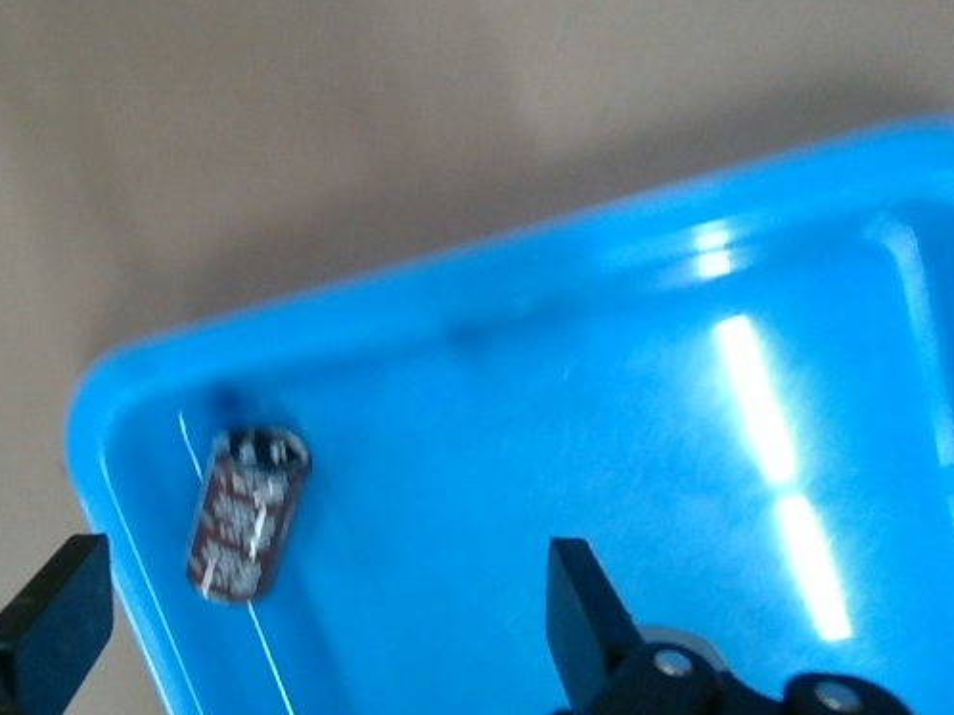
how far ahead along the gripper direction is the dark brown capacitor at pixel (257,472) 5.2 cm
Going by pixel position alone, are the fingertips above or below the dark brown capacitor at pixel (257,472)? below
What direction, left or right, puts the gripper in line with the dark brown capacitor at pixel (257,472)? left
